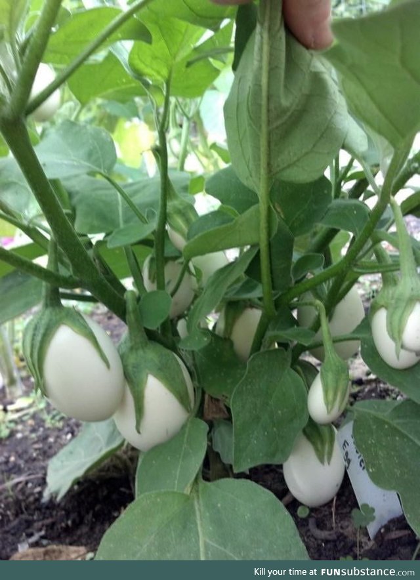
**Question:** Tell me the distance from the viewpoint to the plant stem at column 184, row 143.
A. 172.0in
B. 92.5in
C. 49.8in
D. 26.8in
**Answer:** D

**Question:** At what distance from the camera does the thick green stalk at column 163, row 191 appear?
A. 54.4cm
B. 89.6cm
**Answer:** A

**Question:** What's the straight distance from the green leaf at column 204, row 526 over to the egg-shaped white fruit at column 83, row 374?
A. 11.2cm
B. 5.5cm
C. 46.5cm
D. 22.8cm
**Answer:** A

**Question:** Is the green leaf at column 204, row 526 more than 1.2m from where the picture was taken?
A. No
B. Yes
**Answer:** A

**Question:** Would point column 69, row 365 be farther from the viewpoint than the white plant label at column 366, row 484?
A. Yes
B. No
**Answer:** B

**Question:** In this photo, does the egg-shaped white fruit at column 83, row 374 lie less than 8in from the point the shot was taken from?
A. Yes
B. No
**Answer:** B

